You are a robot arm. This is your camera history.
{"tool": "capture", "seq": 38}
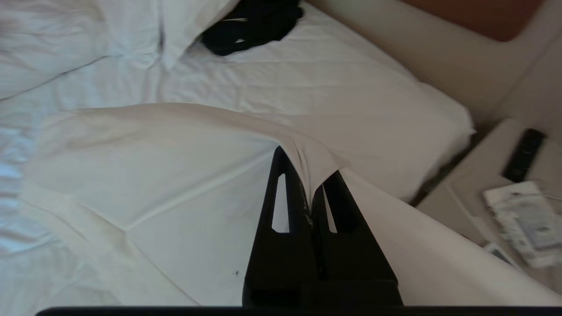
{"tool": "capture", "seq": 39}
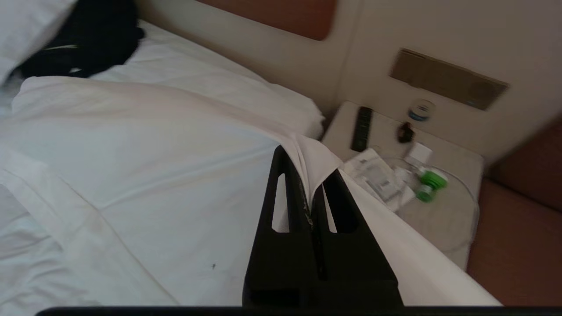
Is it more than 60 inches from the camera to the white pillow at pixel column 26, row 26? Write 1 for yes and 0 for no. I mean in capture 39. 0
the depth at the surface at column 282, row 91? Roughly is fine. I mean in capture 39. Approx. 36 inches
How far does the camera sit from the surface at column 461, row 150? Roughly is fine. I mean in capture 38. Approx. 30 inches
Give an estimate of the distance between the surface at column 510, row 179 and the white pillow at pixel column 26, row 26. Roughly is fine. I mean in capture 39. Approx. 55 inches
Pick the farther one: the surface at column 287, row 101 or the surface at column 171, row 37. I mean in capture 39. The surface at column 171, row 37
